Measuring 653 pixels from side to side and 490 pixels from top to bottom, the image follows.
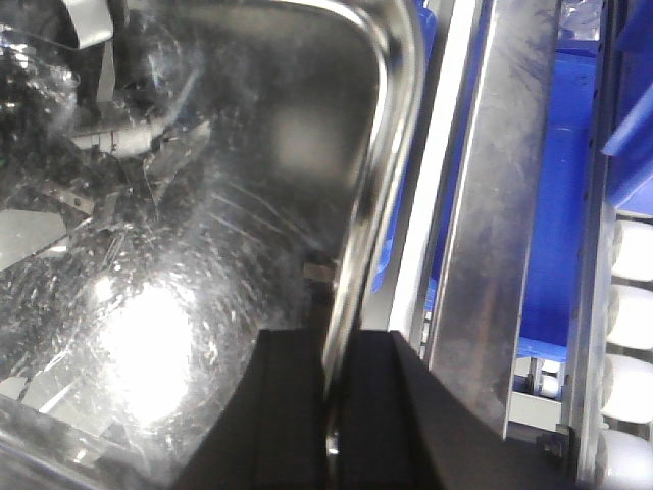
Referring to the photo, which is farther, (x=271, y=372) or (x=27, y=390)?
(x=27, y=390)

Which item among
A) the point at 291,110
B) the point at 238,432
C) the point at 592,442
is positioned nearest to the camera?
the point at 238,432

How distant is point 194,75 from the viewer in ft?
0.62

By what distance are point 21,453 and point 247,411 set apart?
0.17m

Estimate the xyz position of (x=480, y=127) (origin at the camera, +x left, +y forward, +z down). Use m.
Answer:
(-0.079, 0.258, -0.051)

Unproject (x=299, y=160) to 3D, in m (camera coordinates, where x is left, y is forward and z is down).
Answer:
(0.009, 0.175, -0.023)

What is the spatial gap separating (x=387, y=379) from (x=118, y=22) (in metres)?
0.17

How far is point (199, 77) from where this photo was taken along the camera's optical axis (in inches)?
7.46

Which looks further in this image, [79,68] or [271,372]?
[79,68]

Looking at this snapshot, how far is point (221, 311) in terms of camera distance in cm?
18.3

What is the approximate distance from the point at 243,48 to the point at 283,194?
54 mm

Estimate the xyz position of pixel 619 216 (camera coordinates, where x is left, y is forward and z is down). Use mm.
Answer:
(-144, 249, -5)

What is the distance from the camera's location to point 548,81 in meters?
0.26

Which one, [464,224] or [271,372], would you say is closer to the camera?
[271,372]

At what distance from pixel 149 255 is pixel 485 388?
14.9 centimetres

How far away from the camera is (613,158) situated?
29.8cm

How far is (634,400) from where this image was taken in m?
0.24

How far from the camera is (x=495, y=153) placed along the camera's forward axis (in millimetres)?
250

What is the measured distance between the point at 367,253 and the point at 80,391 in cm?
14.2

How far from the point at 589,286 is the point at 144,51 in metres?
0.24

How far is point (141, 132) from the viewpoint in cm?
20.2

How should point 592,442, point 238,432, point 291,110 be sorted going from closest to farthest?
point 238,432, point 291,110, point 592,442

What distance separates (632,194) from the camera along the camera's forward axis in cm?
25.7
